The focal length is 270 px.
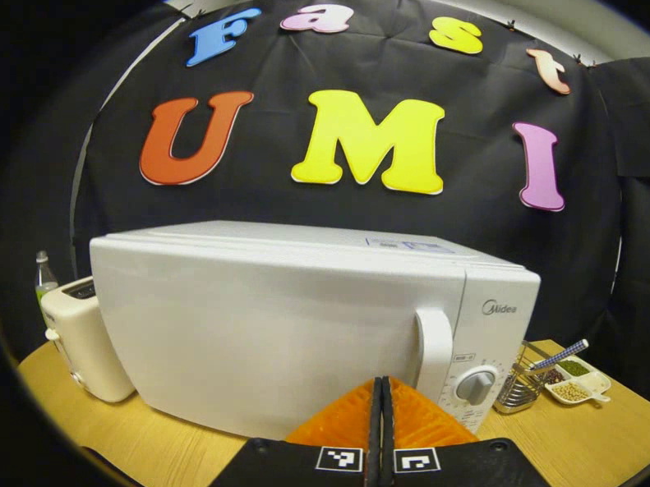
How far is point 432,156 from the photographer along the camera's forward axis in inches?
21.28

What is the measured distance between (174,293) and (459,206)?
22.36 inches

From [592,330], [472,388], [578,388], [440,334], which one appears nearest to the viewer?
[440,334]

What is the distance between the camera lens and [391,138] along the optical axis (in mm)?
548

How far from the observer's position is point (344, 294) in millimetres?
156

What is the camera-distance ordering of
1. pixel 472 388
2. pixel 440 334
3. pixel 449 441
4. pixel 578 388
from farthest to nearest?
pixel 578 388 → pixel 472 388 → pixel 440 334 → pixel 449 441

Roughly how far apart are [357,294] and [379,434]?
0.311ft

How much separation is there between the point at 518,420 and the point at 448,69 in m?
0.910

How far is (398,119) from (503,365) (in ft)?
1.968

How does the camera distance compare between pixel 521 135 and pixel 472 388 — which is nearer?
pixel 472 388

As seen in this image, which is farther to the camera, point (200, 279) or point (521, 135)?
point (521, 135)

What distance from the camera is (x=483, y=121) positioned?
0.523m

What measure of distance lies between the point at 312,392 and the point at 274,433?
0.089 meters

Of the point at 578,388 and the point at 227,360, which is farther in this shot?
the point at 578,388

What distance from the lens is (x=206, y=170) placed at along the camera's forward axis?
1.881 feet

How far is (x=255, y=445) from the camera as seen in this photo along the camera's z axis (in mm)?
63

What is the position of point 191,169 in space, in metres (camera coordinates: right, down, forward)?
(-0.345, -0.210, 0.575)

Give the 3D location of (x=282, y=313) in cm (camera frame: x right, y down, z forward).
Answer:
(-2.9, 5.0, 16.2)

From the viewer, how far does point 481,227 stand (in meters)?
0.528

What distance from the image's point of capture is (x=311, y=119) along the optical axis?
0.560 meters

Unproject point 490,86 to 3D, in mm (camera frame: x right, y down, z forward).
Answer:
(427, -539, 515)

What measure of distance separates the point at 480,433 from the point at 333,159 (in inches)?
24.35

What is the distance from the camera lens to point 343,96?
0.554 metres
